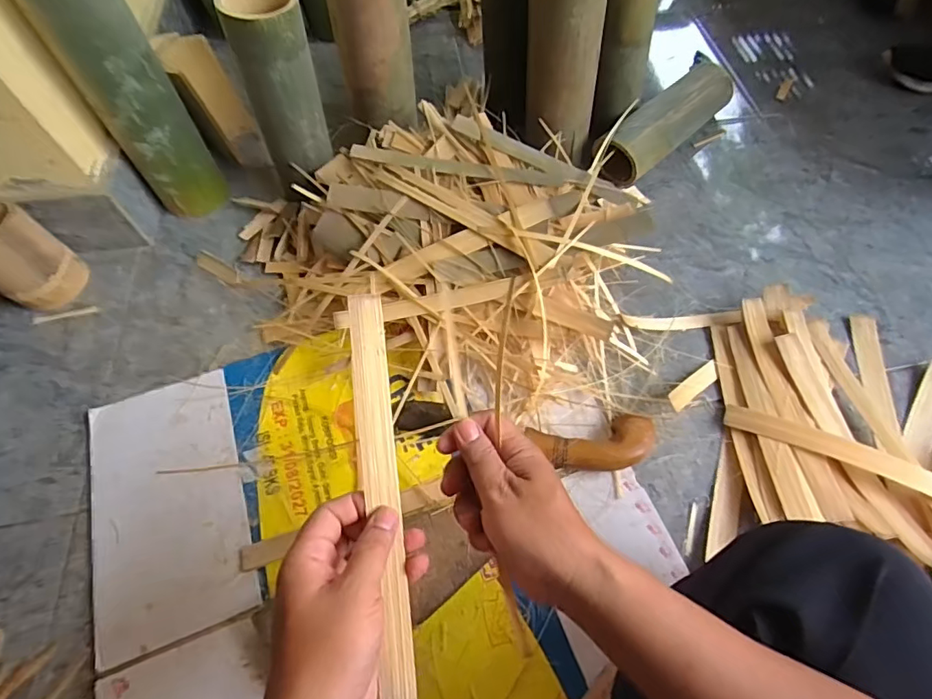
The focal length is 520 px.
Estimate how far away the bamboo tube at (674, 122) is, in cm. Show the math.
Edge pixels: (600, 174), (728, 73)
Physical size ≈ 26.5 cm
Apparent size = √((728 - 600)² + (174 - 73)²) = 163 px
Depth = focal length × physical size / apparent size = 520 × 26.5 / 163 = 84.5 cm
